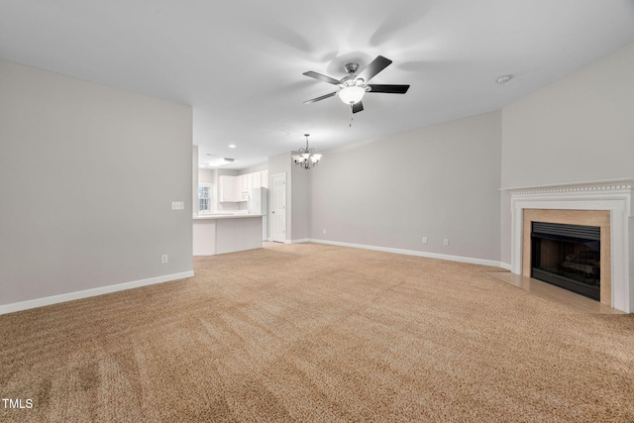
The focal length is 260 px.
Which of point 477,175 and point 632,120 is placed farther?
point 477,175

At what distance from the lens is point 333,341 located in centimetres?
211

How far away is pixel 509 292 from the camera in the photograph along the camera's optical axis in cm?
327

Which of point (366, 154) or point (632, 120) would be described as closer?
point (632, 120)

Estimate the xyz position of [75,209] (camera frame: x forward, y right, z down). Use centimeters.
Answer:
(315, -296, -2)

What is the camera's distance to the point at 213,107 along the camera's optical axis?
4.22 metres

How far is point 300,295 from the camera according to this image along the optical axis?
3197 mm

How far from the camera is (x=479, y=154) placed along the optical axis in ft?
15.6

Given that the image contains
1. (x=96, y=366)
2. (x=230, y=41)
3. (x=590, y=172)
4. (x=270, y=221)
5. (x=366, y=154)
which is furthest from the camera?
(x=270, y=221)

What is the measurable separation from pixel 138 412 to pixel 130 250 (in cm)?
277

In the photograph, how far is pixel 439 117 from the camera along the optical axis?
486cm

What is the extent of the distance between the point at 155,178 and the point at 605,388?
194 inches

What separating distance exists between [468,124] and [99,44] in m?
5.53

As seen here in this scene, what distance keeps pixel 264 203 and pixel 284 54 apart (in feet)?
19.6

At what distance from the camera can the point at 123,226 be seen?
350 centimetres

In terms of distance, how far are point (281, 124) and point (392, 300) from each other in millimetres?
3881

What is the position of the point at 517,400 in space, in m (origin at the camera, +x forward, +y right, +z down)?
(1.45, 1.14, 1.07)

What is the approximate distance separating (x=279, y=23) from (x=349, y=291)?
3.03 m

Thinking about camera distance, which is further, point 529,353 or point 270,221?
point 270,221

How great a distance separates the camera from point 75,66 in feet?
9.55

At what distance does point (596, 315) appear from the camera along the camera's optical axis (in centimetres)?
257

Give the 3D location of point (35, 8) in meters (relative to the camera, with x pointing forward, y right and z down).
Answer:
(2.08, -2.28, -1.64)

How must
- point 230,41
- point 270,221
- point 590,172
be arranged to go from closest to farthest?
point 230,41, point 590,172, point 270,221
